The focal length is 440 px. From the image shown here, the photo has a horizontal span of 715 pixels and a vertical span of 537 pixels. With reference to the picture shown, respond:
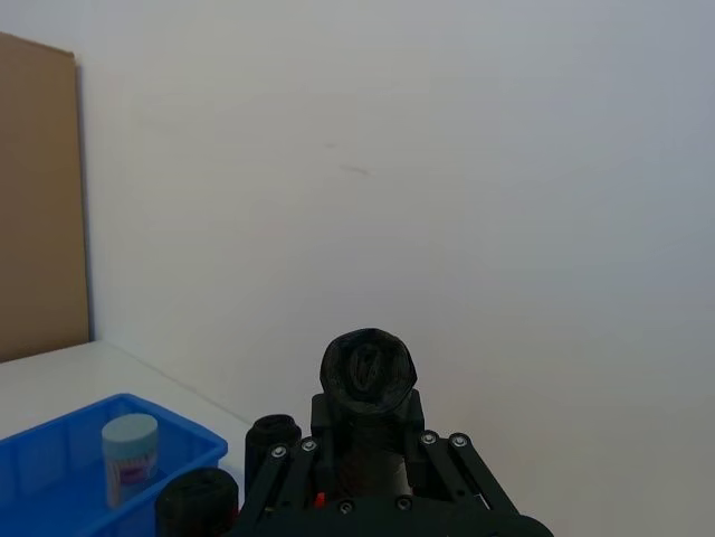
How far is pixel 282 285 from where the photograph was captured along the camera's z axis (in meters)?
0.529

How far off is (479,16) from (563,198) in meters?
0.167

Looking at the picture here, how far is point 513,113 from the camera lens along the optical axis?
355 millimetres

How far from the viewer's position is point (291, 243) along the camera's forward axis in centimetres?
51.2

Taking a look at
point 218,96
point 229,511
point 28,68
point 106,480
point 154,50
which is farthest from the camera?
point 28,68

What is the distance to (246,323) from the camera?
576mm

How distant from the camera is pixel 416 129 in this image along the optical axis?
1.333ft

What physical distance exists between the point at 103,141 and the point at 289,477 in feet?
2.523

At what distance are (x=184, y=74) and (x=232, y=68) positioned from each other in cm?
9.6

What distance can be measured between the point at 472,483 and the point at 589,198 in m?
0.274

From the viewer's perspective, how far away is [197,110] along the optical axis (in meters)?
0.580

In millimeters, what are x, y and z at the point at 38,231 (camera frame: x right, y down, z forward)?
(-529, -64, 727)

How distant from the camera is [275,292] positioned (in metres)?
0.537

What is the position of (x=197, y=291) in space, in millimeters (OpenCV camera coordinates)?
(-227, 32, 630)

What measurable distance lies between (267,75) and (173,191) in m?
0.234

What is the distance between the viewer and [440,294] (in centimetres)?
41.0

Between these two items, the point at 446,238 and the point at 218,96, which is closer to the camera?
the point at 446,238

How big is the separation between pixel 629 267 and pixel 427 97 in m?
0.219

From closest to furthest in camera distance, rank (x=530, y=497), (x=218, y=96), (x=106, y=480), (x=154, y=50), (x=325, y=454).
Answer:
(x=325, y=454)
(x=530, y=497)
(x=106, y=480)
(x=218, y=96)
(x=154, y=50)

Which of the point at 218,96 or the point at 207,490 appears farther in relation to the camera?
the point at 218,96

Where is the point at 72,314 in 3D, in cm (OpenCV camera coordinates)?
(-51.9, 8.4, 79.9)

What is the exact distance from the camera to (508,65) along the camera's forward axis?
0.353 metres
